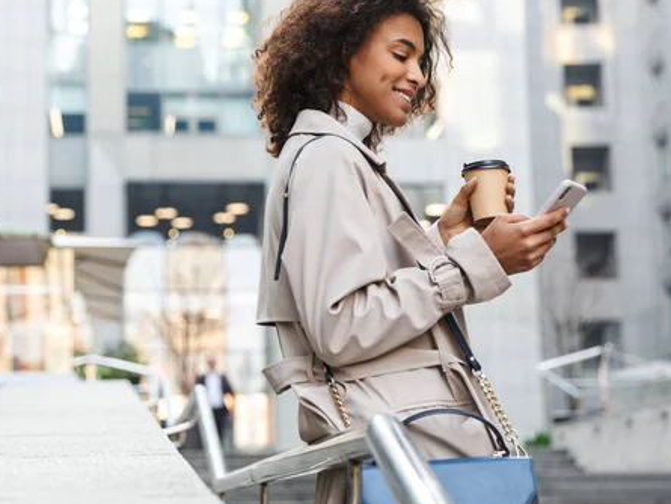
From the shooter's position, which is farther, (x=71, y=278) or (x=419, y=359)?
(x=71, y=278)

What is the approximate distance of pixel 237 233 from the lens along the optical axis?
33039mm

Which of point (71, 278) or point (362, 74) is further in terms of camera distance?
point (71, 278)

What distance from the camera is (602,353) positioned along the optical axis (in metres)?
19.9

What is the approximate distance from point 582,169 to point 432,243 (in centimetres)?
3987

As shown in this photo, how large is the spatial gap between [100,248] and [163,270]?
10535 mm

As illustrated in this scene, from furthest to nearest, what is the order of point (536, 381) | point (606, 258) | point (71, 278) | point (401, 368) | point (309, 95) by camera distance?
1. point (606, 258)
2. point (536, 381)
3. point (71, 278)
4. point (309, 95)
5. point (401, 368)

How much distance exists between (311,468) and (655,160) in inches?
1547

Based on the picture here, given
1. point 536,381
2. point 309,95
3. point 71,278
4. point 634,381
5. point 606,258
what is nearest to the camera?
point 309,95

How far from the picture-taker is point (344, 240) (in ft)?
7.23

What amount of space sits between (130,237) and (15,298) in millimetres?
12365

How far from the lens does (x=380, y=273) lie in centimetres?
221

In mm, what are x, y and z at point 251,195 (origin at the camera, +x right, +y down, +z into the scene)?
(-2268, -1519, 31639)

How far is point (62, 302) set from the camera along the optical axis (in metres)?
20.6

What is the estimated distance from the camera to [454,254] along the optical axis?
2.28 meters

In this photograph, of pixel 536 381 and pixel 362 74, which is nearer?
pixel 362 74

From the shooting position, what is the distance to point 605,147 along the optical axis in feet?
134

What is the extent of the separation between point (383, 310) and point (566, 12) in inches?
1628

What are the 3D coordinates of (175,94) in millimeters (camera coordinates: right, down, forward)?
(-4206, -4146, 30945)

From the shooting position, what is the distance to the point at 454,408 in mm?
2167

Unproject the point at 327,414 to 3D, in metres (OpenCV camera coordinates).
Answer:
(-0.01, 0.31, 2.26)

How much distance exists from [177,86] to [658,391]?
18744mm

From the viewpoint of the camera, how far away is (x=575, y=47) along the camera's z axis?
4120cm
